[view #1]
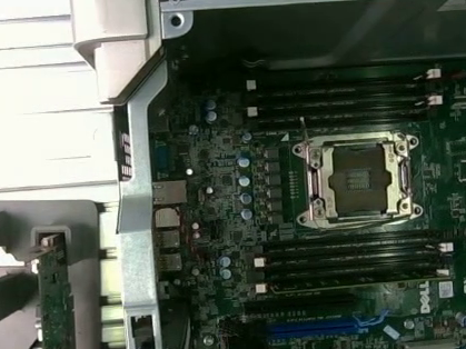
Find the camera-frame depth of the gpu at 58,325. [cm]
About 30.2 centimetres.
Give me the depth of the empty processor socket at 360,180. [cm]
About 35.4 centimetres.
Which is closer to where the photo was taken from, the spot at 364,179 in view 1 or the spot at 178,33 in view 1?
The spot at 178,33 in view 1.
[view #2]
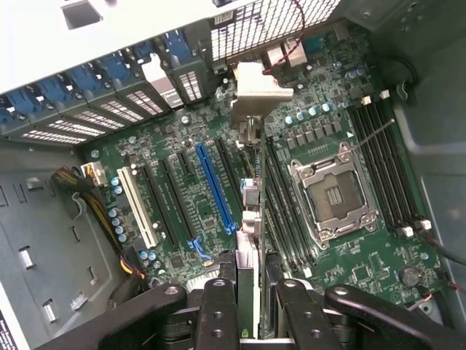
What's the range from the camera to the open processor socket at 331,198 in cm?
About 30.4 centimetres.
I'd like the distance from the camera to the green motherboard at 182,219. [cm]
About 29.9 centimetres.
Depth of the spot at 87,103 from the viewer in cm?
About 19.1 centimetres.
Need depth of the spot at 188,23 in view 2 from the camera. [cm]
About 14.9 centimetres.
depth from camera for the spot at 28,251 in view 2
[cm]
About 18.5 centimetres.
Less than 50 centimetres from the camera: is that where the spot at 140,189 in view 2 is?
Yes.
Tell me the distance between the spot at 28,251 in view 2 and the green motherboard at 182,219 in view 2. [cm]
About 14.1 centimetres.
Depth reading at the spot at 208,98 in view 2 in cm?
About 29.8 centimetres.
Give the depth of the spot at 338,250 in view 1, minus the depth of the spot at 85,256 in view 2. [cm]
10.3 centimetres.
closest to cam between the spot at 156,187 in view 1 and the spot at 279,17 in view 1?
The spot at 279,17 in view 1.
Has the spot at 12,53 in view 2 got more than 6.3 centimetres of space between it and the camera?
Yes.
